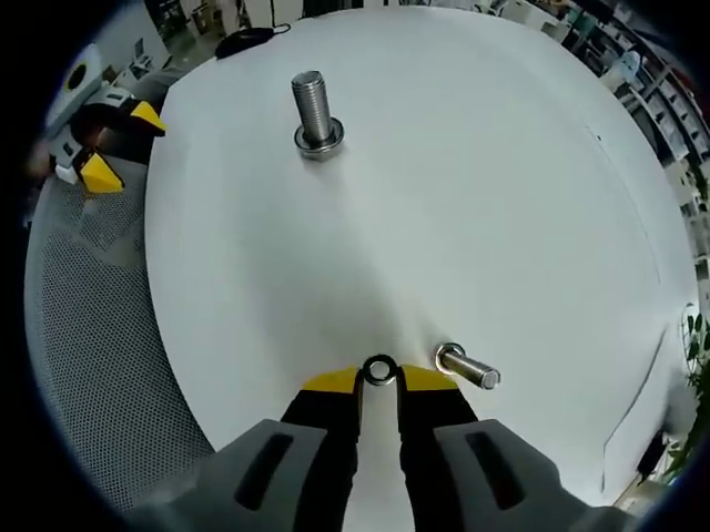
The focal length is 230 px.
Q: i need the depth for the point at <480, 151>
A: approximately 16.7 cm
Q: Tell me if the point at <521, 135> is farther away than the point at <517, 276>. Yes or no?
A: yes
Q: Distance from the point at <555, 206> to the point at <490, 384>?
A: approximately 17.6 cm
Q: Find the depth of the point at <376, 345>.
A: approximately 13.5 cm
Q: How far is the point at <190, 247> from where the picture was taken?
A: approximately 14.9 cm
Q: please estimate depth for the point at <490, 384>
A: approximately 7.3 cm
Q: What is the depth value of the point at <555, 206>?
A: approximately 15.8 cm
